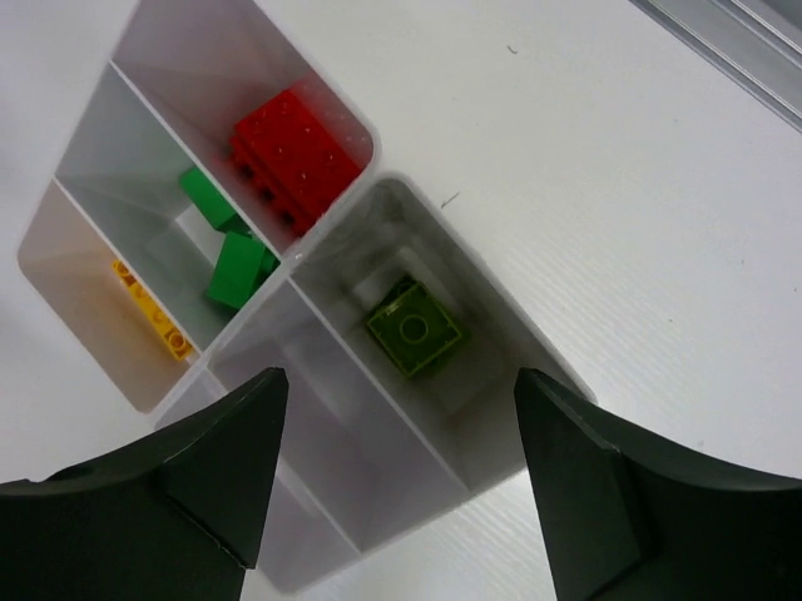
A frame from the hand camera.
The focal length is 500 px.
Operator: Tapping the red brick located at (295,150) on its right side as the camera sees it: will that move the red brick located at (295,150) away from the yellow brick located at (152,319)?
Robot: no
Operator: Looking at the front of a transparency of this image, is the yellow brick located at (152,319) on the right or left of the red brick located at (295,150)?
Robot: left
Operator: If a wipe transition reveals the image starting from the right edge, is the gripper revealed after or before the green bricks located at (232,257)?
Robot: before
